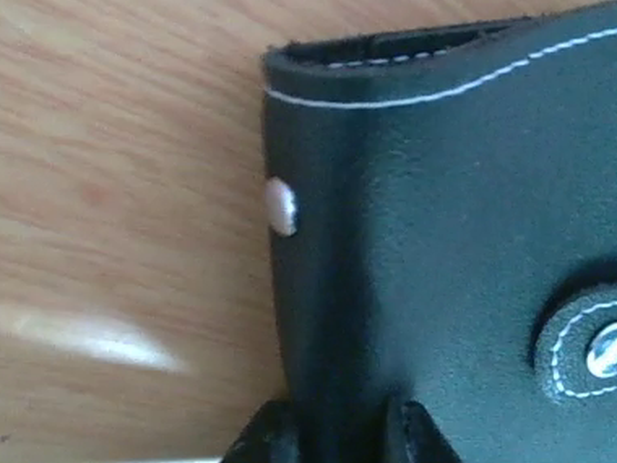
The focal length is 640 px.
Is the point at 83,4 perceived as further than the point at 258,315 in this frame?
No

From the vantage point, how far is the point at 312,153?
68 millimetres

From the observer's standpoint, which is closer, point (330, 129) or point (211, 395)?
point (330, 129)

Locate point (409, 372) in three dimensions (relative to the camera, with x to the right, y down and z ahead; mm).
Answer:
(13, 18, 83)

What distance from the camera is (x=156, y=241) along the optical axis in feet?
0.255

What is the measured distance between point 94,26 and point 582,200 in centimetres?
6.3

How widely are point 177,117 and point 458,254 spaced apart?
0.122 feet

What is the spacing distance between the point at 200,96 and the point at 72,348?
1.35 inches

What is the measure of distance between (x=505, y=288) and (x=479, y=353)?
0.010m

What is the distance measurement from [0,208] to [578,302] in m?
0.074

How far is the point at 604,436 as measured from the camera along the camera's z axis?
0.353 feet

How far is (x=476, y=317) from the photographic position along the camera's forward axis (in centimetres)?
8.4

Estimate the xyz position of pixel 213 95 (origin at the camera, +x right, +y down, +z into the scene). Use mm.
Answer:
(-11, -16, 73)

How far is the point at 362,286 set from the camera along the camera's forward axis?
0.074 metres

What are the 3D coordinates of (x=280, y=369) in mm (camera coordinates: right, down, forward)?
(-4, 20, 95)

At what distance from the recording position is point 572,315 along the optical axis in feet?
0.289

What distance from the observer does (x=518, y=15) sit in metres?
0.087

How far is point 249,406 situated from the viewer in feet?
0.312

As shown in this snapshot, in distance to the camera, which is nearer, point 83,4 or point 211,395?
point 83,4

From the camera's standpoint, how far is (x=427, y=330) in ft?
0.266

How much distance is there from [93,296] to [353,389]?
0.034m
